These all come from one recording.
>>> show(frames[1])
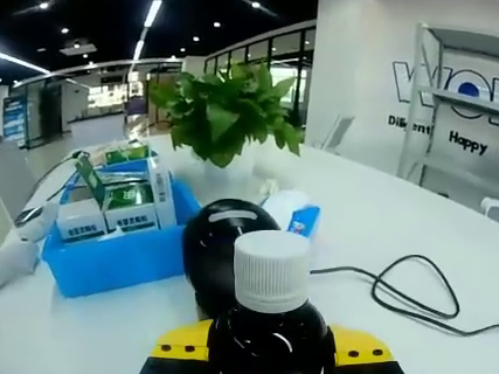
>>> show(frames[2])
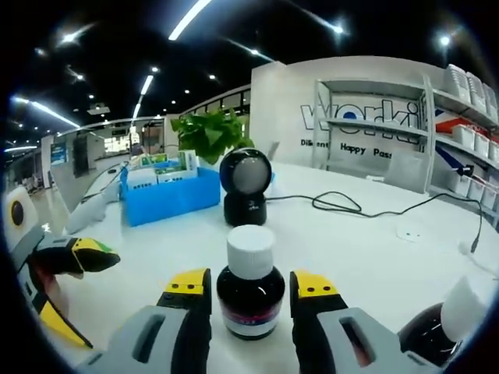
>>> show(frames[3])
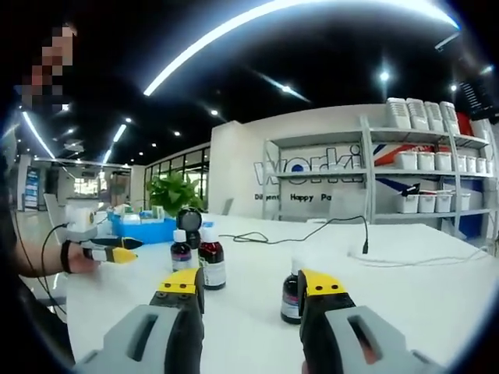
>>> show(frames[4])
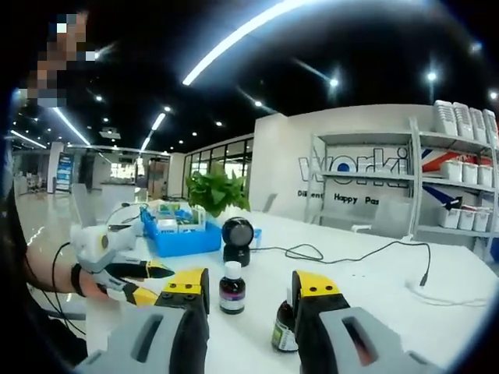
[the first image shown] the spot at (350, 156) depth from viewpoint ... 2.82 m.
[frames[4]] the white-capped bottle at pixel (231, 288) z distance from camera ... 0.24 m.
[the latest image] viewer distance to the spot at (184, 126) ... 4.59 m.
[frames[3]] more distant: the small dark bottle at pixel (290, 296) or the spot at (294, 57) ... The spot at (294, 57).
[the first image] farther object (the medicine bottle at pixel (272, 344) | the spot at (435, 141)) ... The spot at (435, 141).
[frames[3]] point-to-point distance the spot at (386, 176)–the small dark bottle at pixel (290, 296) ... 2.58 m.
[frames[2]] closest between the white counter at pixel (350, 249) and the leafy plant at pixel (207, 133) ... The white counter.
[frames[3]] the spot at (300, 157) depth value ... 2.73 m.
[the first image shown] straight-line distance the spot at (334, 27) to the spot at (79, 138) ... 4.25 m.
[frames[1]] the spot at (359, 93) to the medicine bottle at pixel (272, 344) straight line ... 3.00 m.
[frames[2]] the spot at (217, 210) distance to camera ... 0.35 m.
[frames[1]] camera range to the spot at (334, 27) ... 2.47 m.
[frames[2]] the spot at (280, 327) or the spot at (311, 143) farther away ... The spot at (311, 143).
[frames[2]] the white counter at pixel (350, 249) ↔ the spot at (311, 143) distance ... 2.66 m.
